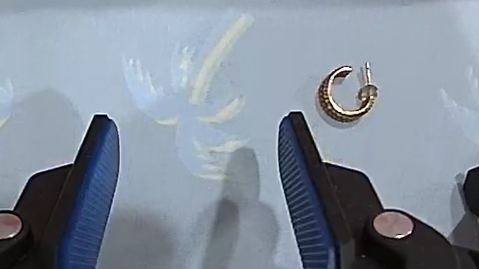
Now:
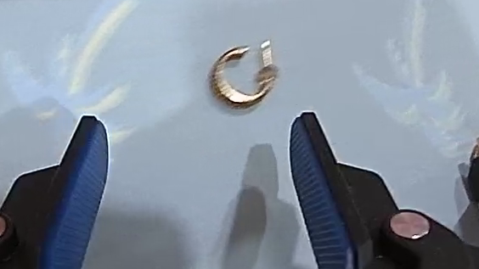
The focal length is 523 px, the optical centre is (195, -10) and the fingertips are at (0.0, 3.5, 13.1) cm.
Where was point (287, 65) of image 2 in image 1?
[382, 85]
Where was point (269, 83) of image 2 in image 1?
[371, 100]
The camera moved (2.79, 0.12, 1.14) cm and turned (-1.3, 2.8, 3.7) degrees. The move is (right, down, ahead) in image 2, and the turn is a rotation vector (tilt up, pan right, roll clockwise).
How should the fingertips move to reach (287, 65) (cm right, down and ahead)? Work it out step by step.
Same point in image 1: (382, 85)
Lens distortion: too large to triangulate
Depth by eye ≈ 15.5 cm
Right of the camera = (x − centre x) × depth / focal length = (287 − 195) × 15.5 / 523 = 2.7 cm
Down from the camera = (y − centre y) × depth / focal length = (65 − (-10)) × 15.5 / 523 = 2.2 cm
Offset = (right, down, depth) − fingertips = (2.7, 2.2, 15.5) − (0.0, 3.5, 13.1) = (2.7, -1.3, 2.4) cm
Is that point where the fingertips would close? no
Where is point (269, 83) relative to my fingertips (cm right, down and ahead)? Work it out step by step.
Same point in image 1: (371, 100)
Lens distortion: too large to triangulate
Depth by eye ≈ 15.0 cm
Right of the camera = (x − centre x) × depth / focal length = (269 − 195) × 15.0 / 523 = 2.1 cm
Down from the camera = (y − centre y) × depth / focal length = (83 − (-10)) × 15.0 / 523 = 2.7 cm
Offset = (right, down, depth) − fingertips = (2.1, 2.7, 15.0) − (0.0, 3.5, 13.1) = (2.1, -0.8, 1.9) cm
Is that point where the fingertips would close? no
